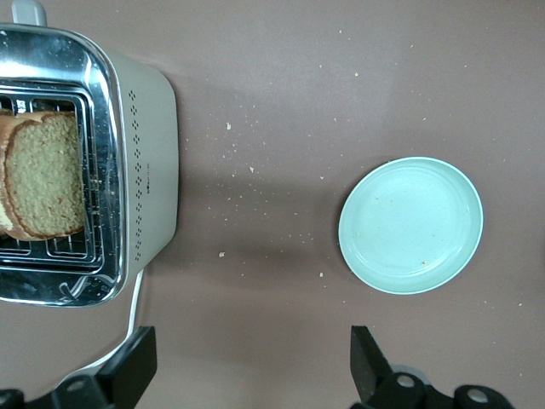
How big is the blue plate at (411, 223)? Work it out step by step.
True size ≈ 19.8 cm
Opposite edges: (359, 277), (462, 173)
Size in pixels = √((462 − 359)² + (277 − 173)²) = 146 px
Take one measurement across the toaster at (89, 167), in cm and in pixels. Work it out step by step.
True size ≈ 23.4 cm
Opposite edges: (89, 39), (89, 305)
Size in pixels = 305 − 39 = 266 px
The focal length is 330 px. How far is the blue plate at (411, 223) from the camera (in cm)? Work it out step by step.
Depth = focal length × true size ÷ size in pixels = 330 × 19.8 ÷ 146 = 44.8 cm
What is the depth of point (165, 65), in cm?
42.7
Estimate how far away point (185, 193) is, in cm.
46.9
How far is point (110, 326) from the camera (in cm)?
52.2
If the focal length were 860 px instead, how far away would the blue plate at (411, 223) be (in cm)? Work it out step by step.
Depth = focal length × true size ÷ size in pixels = 860 × 19.8 ÷ 146 = 116.6 cm
